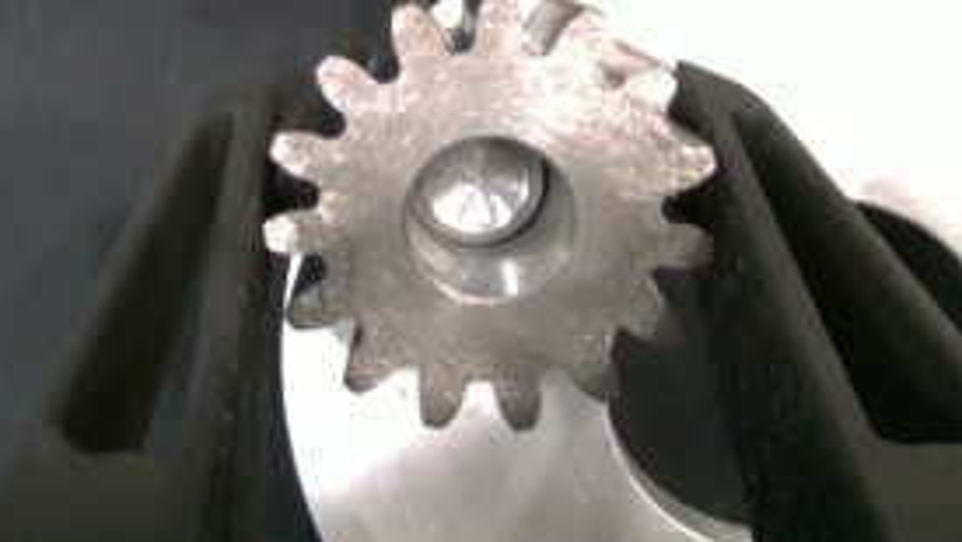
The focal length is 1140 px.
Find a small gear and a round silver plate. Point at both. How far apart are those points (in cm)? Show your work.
Small gear: at (484, 229), depth ≈ 11.0 cm
Round silver plate: at (960, 15), depth ≈ 14.0 cm
Offset in the image plane ≈ 6.7 cm
Depth offset = 14.0 - 11.0 = 3.0 cm
Distance = √(offset in the image plane² + depth offset²) = √(6.7² + 3.0²) = 7.3 cm
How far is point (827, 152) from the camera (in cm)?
14.4
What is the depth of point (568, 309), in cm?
10.4
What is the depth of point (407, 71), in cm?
9.9
